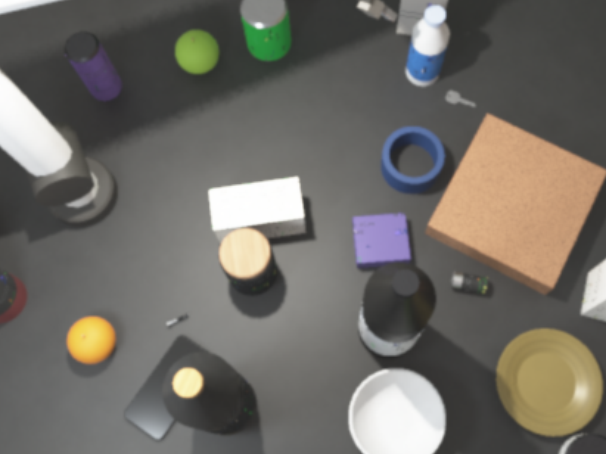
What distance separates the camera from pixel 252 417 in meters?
1.099

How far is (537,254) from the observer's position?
3.665ft

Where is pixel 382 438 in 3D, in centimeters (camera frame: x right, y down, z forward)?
(11.5, 30.3, 108.7)

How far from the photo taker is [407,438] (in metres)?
1.086

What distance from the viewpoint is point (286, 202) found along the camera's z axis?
1.120m

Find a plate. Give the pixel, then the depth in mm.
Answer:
(549, 382), 1101 mm

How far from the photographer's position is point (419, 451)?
1060mm

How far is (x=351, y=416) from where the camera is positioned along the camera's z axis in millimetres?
1059

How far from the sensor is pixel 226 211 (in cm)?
112.0

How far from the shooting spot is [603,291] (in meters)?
1.046

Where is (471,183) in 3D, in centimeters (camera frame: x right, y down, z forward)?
(25.8, -6.7, 115.5)
